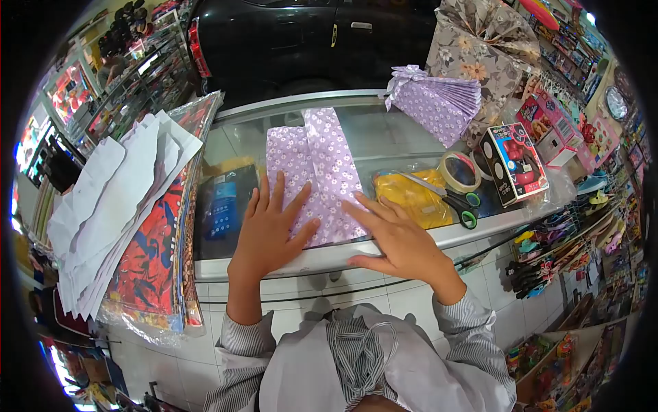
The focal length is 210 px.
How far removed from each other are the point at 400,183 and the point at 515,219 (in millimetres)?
303

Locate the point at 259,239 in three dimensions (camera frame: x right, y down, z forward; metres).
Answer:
(-0.093, 0.033, 0.253)

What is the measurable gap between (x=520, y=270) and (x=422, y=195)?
4.083 feet

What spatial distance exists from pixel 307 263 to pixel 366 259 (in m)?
0.079

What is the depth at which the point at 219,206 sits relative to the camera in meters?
0.458

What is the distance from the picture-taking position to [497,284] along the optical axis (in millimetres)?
1234

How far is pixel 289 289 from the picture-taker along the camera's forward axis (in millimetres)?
1229

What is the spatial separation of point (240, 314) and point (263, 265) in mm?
83

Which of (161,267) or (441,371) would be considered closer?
(441,371)

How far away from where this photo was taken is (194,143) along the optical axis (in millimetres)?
324

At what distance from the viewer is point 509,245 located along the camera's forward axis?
1382mm

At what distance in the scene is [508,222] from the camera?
30.1cm

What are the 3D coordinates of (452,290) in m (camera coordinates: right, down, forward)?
(0.169, 0.110, 0.252)

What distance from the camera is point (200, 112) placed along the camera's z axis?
37.6 centimetres

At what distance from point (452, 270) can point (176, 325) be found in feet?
1.326

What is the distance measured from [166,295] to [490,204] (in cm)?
72.7

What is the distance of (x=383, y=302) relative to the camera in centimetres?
122.7

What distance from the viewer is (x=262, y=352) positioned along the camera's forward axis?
0.277 m

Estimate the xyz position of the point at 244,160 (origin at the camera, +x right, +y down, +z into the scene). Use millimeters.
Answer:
(-256, -148, 552)
